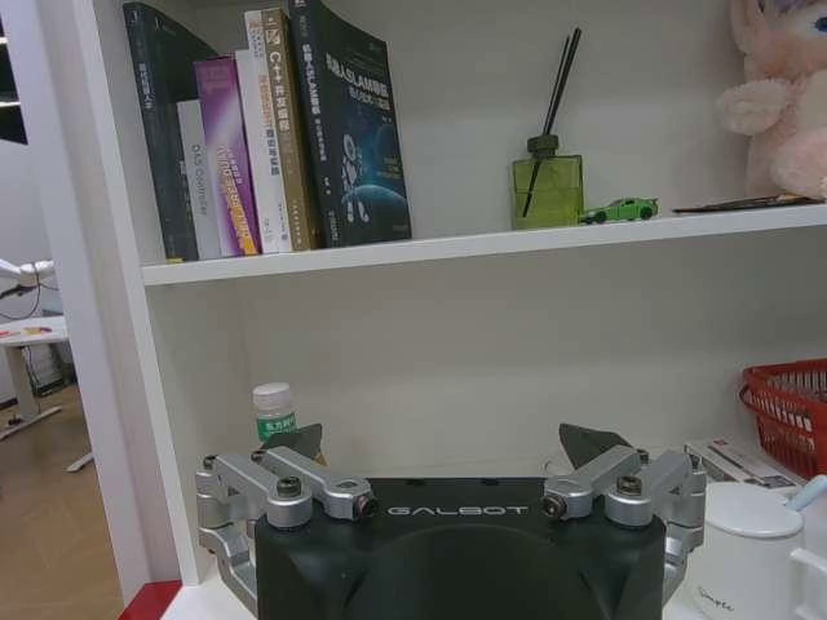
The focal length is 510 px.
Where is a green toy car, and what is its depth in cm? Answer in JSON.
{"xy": [620, 208], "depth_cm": 49.5}
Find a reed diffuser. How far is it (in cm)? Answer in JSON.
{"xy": [545, 187], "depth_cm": 66.3}
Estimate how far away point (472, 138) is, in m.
0.687
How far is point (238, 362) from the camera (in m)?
0.710
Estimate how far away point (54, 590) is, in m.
1.754
